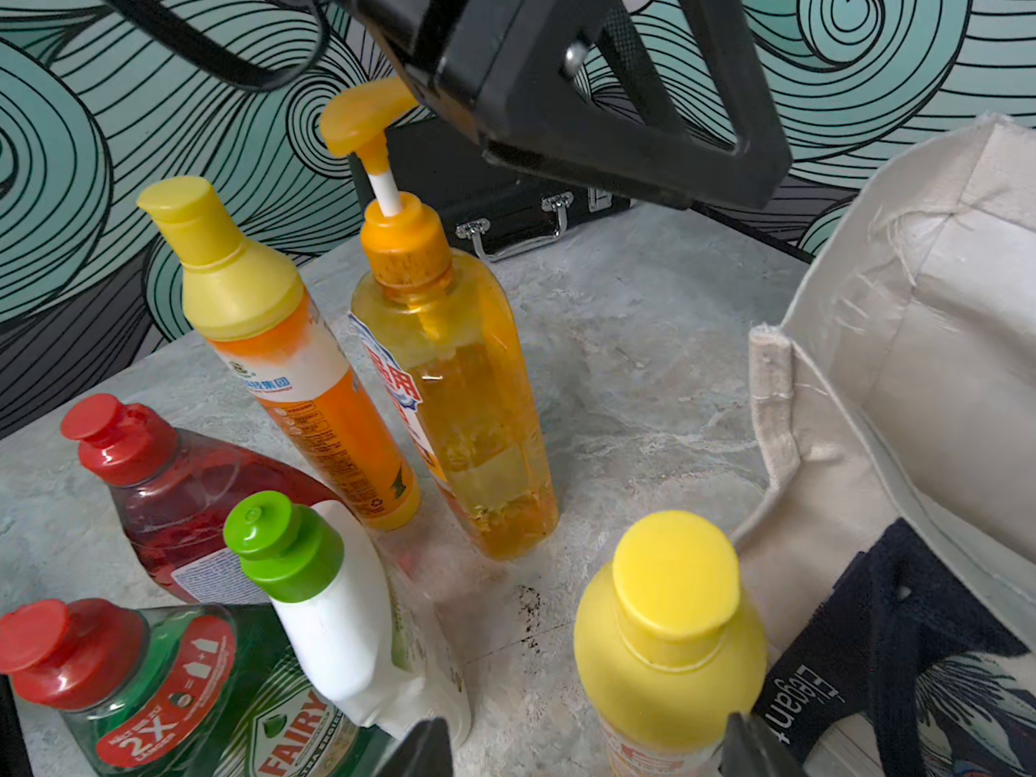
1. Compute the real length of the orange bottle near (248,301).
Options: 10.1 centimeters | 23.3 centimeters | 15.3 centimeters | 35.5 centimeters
23.3 centimeters
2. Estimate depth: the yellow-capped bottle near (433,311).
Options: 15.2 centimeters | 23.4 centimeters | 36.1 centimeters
23.4 centimeters
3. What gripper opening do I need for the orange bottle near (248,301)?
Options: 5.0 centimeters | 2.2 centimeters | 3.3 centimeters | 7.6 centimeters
5.0 centimeters
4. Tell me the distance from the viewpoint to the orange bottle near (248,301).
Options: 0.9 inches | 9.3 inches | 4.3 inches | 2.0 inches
9.3 inches
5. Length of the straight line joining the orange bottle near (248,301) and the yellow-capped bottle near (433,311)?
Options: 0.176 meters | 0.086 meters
0.086 meters
